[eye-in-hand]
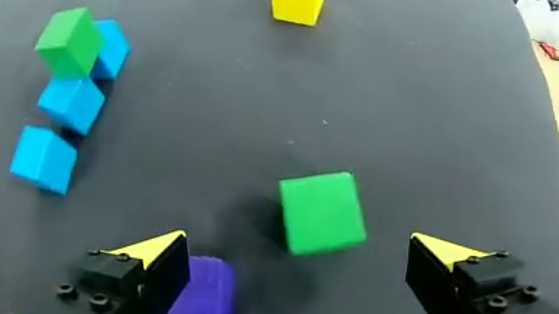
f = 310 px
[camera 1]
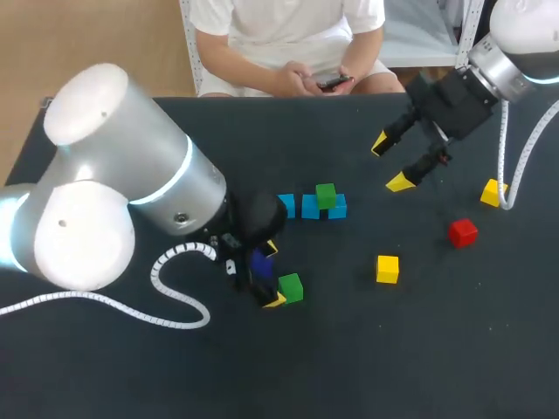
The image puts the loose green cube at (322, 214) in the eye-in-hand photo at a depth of 11.9 cm.
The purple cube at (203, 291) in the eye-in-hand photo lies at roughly 10.3 cm from the camera.
